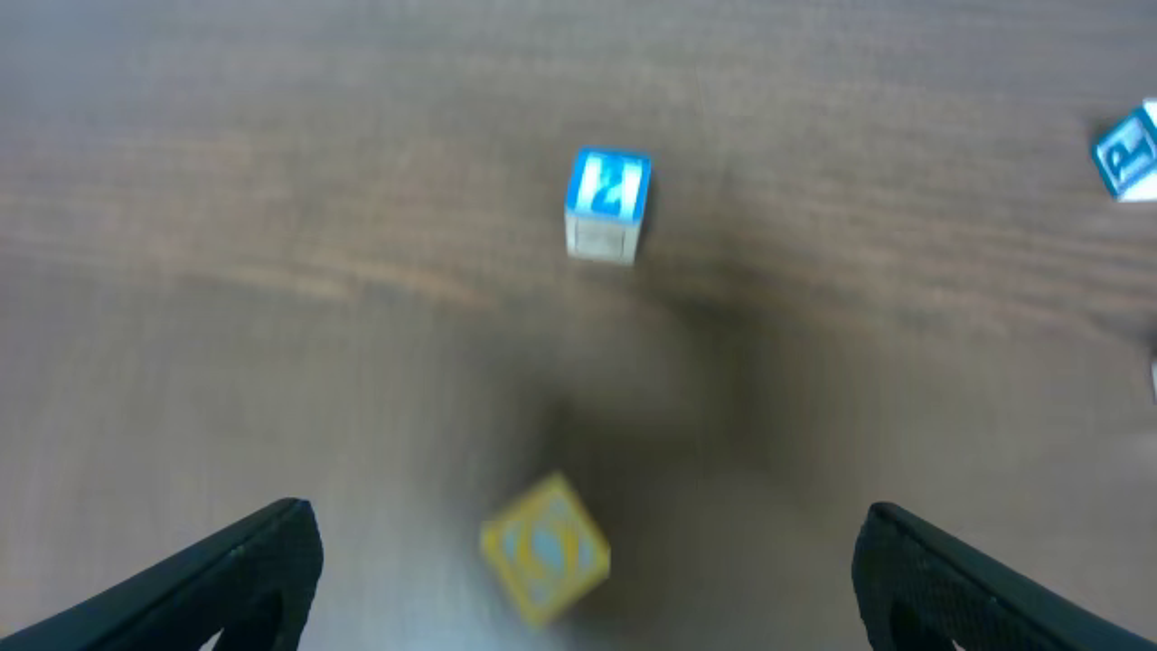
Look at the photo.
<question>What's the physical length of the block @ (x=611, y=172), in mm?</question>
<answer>44 millimetres.</answer>
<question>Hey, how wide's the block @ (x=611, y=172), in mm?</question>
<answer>29 millimetres.</answer>
